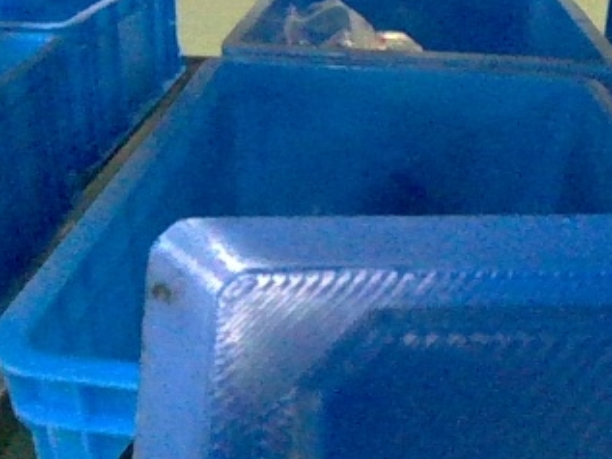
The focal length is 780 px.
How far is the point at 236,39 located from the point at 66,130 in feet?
0.634

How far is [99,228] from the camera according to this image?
1.259 ft

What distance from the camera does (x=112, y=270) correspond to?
0.401m

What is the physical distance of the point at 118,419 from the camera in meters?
0.299

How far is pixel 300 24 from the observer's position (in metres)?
0.913

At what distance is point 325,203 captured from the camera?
701 millimetres

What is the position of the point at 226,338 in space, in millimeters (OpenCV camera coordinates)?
(-7, 10, 73)

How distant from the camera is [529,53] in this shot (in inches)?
39.22

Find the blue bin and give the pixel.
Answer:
[371, 161]

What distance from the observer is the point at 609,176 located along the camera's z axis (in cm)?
53.8

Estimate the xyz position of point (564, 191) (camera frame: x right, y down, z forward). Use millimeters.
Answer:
(216, -31, 644)

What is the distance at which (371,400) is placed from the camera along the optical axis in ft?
0.237
